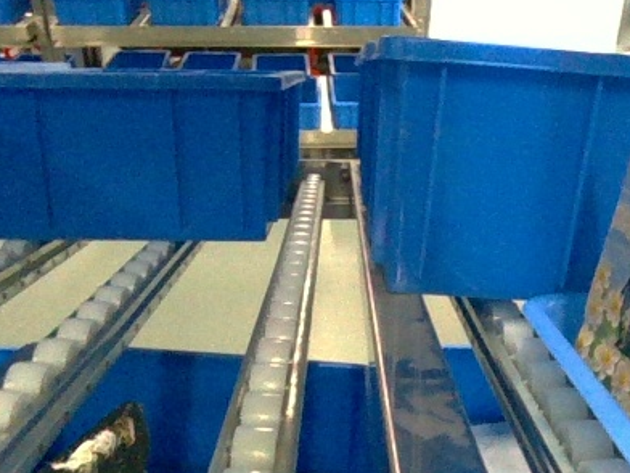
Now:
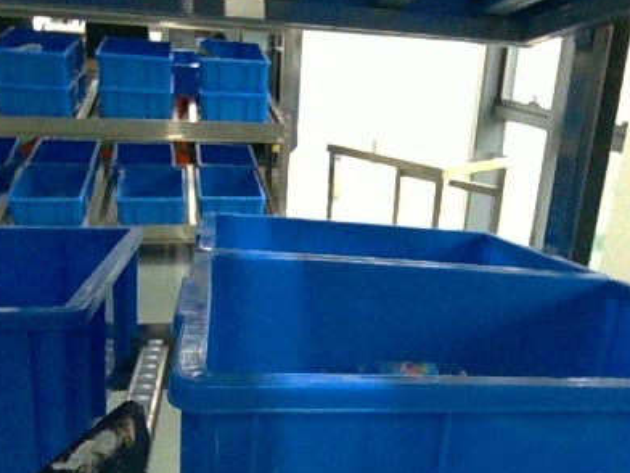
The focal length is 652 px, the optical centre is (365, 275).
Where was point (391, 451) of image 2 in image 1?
[550, 110]
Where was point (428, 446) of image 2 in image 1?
[581, 108]
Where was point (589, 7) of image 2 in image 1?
out of view
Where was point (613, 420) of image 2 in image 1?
out of view
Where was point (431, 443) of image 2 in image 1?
[584, 105]
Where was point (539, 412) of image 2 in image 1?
out of view
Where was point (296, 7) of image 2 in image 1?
out of view
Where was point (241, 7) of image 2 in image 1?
out of view
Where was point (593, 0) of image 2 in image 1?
out of view
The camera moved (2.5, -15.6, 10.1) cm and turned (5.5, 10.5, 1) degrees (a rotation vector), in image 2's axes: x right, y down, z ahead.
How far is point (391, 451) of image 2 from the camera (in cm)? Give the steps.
Same point in image 1: (550, 110)
Lens distortion: small
With the camera's turn undone = (550, 110) rotated by (-5.5, -10.5, -1) degrees = (421, 178)
Shift in y = 178 - 451 = -273 px
Pixels from centre = 178 - 275 = -97 px
Depth = (focal length · move down - pixels from centre · move ahead) / shift = (652 · (-15.6) - (-97) · 10.1) / (-273) = (-10171.2 - (-979.7)) / (-273) = -9191.5 / (-273) = 33.7 cm
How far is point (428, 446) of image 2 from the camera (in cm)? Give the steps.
Same point in image 1: (581, 108)
Lens distortion: small
With the camera's turn undone = (581, 108) rotated by (-5.5, -10.5, -1) degrees = (450, 176)
Shift in y = 176 - 446 = -270 px
Pixels from centre = 176 - 275 = -99 px
Depth = (focal length · move down - pixels from centre · move ahead) / shift = (652 · (-15.6) - (-99) · 10.1) / (-270) = (-10171.2 - (-999.9)) / (-270) = -9171.3 / (-270) = 34.0 cm
